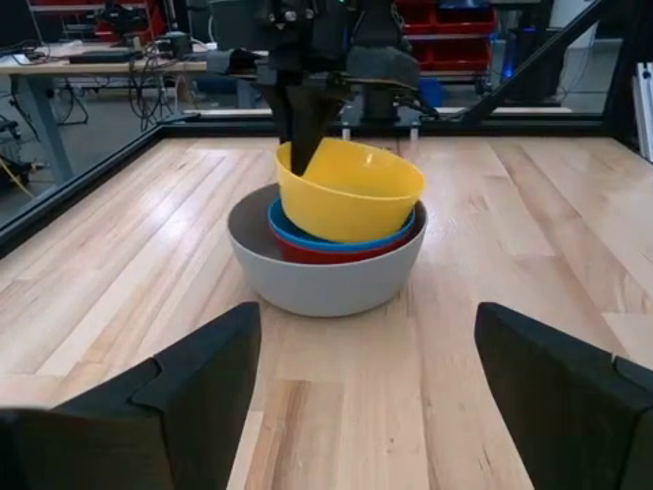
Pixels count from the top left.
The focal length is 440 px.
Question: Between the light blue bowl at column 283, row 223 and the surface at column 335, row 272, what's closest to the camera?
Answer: surface at column 335, row 272

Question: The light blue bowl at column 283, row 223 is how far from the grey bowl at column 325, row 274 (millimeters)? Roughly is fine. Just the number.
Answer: 69

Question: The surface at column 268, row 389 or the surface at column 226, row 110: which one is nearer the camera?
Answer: surface at column 268, row 389

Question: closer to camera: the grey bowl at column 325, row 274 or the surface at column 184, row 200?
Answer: grey bowl at column 325, row 274

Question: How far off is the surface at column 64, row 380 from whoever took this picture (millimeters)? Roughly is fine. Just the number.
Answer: 292

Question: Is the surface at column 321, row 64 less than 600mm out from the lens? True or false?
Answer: True

